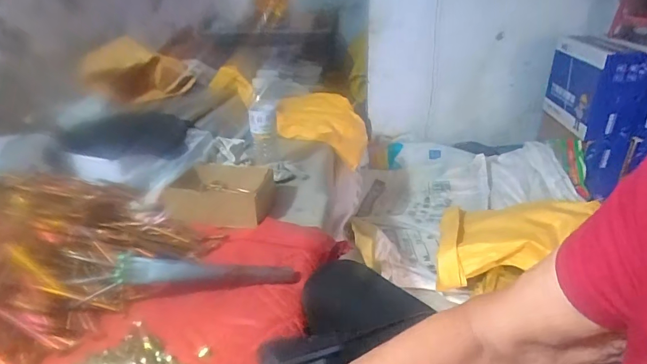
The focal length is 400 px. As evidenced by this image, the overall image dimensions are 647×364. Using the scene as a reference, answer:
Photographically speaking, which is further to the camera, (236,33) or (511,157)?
(236,33)

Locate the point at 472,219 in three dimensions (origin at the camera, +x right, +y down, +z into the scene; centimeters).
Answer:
(46.8, 11.8, 126.4)

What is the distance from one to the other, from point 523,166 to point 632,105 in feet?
1.357

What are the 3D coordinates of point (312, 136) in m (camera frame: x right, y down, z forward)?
(-0.033, -0.139, 1.223)

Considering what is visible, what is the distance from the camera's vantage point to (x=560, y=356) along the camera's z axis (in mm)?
309

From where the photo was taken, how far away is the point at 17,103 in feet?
3.771

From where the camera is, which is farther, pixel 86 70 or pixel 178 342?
pixel 86 70

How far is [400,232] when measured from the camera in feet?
4.842

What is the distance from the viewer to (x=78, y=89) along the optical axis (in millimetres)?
1194

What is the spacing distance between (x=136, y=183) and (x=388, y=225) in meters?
0.957

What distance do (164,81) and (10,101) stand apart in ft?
1.364

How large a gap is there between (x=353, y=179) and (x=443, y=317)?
3.238ft

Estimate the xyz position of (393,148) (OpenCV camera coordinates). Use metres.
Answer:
(0.328, -0.159, 1.895)

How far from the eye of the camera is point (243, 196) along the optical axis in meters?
0.720

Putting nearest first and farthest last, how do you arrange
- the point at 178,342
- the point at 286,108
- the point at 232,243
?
the point at 178,342, the point at 232,243, the point at 286,108

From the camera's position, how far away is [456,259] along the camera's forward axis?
44.20 inches

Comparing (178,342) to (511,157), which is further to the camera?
(511,157)

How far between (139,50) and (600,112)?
1.592 meters

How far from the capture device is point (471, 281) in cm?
119.2

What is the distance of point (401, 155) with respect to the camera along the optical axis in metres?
1.888

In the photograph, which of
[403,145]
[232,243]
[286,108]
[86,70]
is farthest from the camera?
[403,145]

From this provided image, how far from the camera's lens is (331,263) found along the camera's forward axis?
1.761 feet

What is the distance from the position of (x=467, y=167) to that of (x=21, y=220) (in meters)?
1.487
